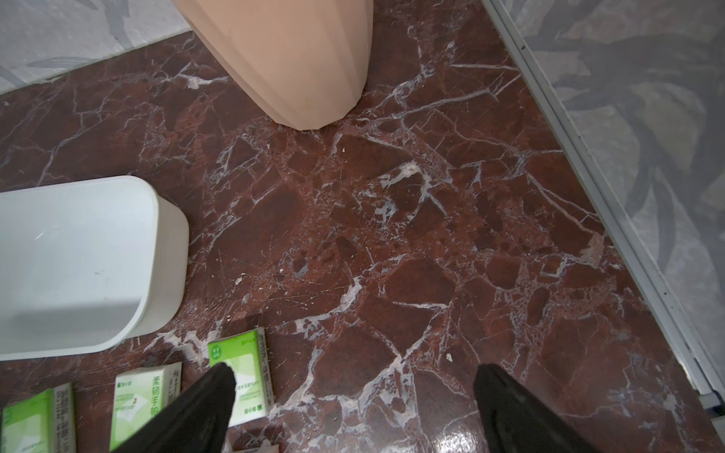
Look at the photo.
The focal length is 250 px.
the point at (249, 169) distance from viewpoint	336 millimetres
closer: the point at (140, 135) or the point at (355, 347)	the point at (355, 347)
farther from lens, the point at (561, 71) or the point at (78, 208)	the point at (561, 71)
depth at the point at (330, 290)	286 millimetres
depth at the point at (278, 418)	259 millimetres
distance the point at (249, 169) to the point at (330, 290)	184 millimetres
